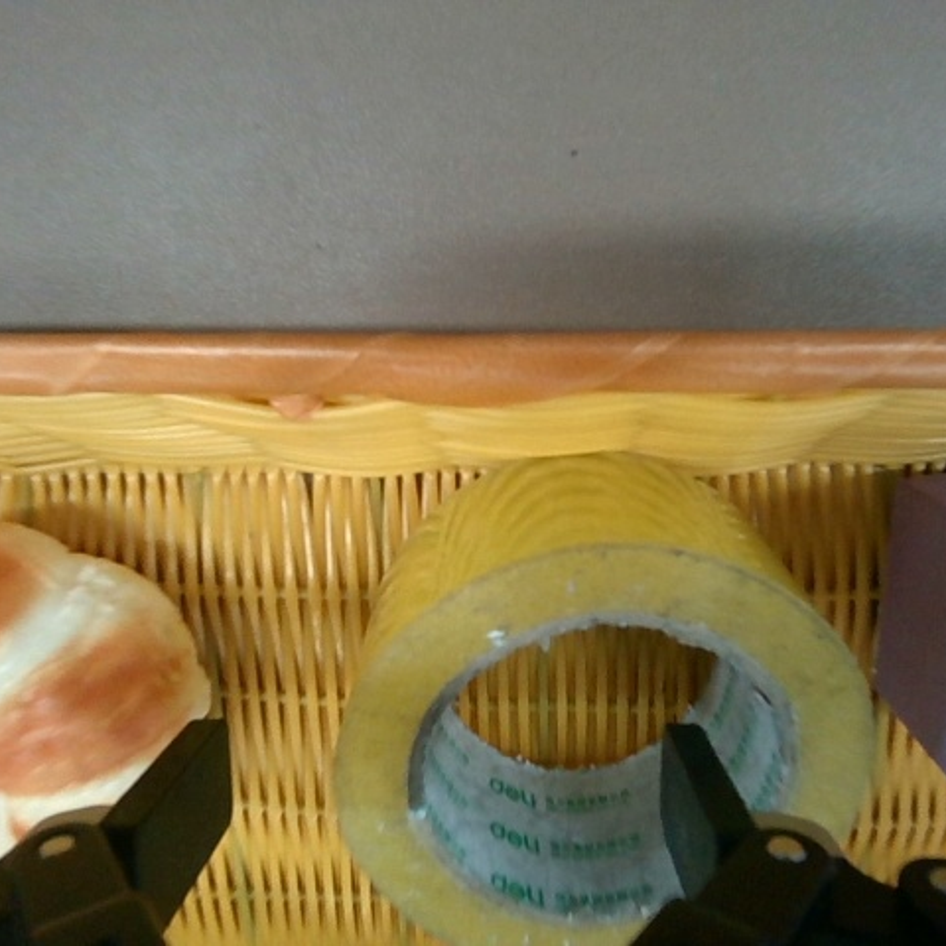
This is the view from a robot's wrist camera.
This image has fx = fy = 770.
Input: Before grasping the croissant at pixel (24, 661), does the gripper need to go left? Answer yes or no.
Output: yes
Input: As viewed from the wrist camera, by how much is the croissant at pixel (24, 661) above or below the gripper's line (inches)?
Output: Nudge it 1 inch up.
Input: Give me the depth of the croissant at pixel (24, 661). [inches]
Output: It's about 6 inches away.
